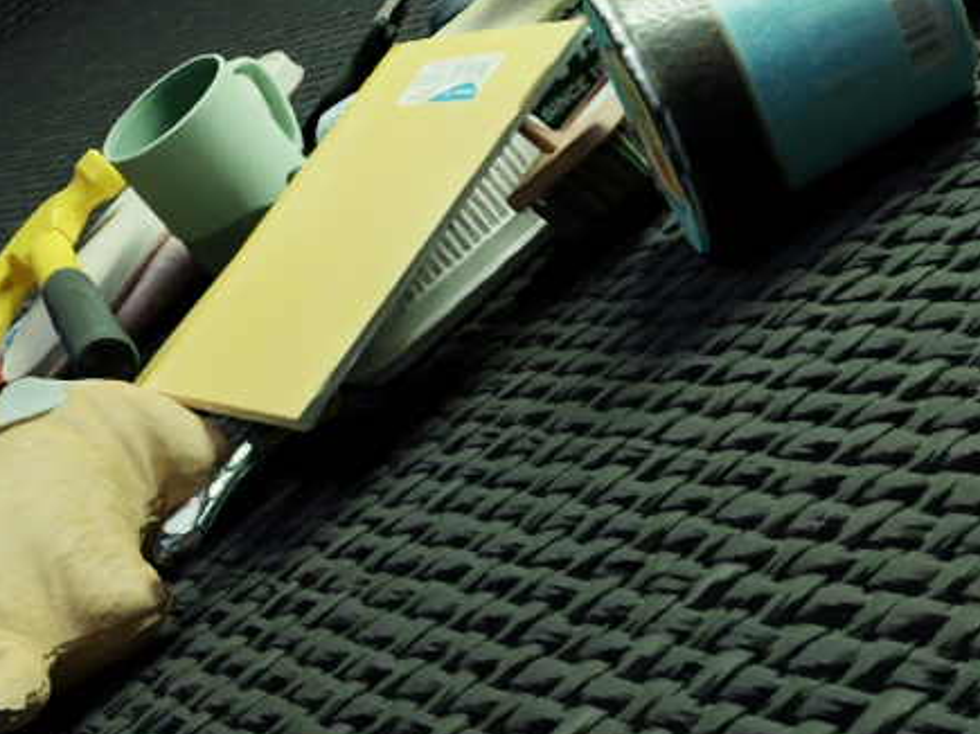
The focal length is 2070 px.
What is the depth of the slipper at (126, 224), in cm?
122.5
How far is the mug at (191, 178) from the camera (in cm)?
113.5
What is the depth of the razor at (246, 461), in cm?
82.1
